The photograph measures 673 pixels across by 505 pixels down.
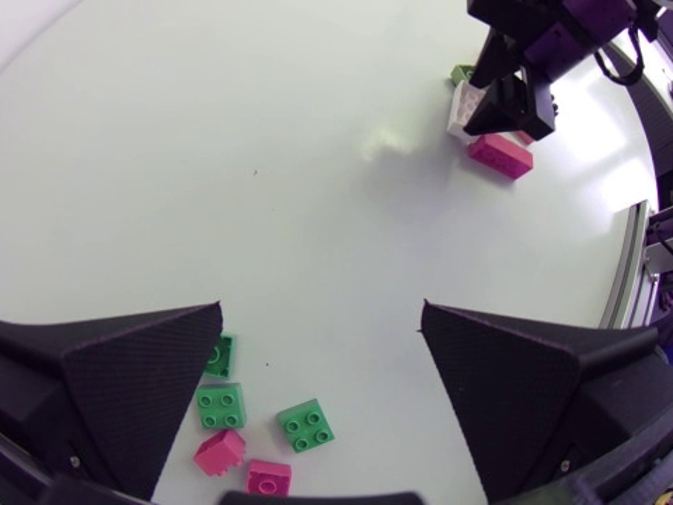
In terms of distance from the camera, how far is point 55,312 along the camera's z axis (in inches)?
7.80

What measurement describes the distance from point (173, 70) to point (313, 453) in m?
0.380

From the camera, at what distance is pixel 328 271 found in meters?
0.247

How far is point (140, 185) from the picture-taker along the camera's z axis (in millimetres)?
233

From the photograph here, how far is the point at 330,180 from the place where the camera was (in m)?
0.261

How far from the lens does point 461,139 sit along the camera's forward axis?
289mm

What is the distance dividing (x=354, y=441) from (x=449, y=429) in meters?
0.085

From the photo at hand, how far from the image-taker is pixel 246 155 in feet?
0.832

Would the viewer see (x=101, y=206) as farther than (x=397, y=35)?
No

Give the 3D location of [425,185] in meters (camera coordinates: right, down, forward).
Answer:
(0.081, -0.059, 0.275)

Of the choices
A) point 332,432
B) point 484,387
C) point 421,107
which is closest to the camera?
point 484,387

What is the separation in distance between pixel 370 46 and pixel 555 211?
281 mm

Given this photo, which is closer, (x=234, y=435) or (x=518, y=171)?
(x=234, y=435)

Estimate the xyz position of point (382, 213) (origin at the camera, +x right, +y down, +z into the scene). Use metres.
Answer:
(0.038, -0.032, 0.263)

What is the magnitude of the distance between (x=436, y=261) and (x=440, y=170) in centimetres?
8.7

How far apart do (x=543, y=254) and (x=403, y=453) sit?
0.778ft

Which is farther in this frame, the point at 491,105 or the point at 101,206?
the point at 101,206

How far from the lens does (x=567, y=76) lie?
1.223ft

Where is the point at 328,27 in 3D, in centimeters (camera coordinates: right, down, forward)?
(-0.5, -25.6, 29.9)

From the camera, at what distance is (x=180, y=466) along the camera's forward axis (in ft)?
0.641

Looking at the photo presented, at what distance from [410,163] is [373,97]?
7.8 centimetres

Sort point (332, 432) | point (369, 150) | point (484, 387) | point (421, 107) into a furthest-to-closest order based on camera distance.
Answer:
point (421, 107), point (369, 150), point (332, 432), point (484, 387)

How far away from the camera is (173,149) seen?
244mm
